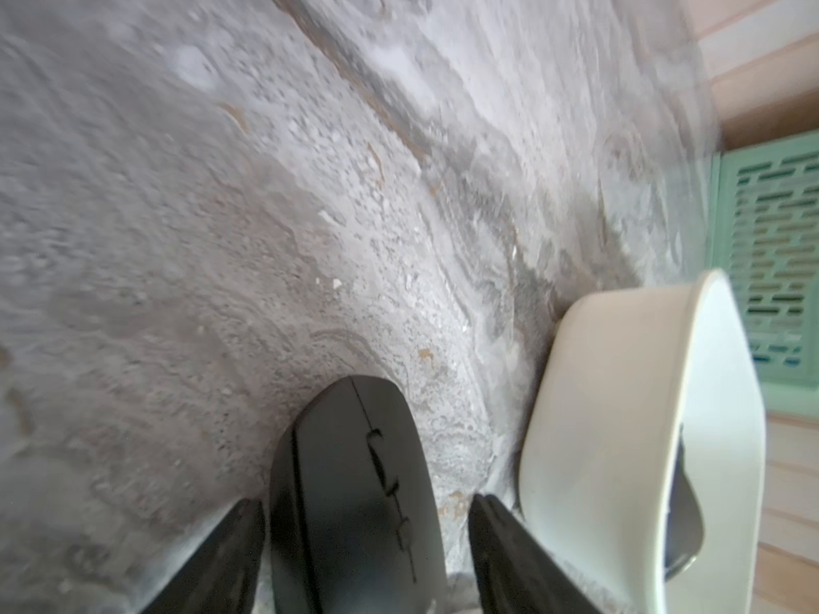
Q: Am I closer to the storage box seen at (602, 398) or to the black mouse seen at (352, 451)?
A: the black mouse
